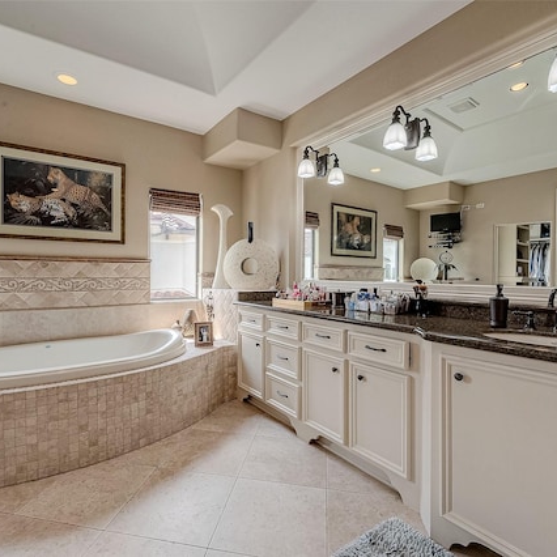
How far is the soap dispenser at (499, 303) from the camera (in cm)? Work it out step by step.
Edges: (498, 283), (498, 328)
True size ≈ 21.7 cm
Size in the image = 328 - 283 = 45 px
Focal length ≈ 330 px
Depth = focal length × true size / size in the image = 330 × 21.7 / 45 = 159.1 cm
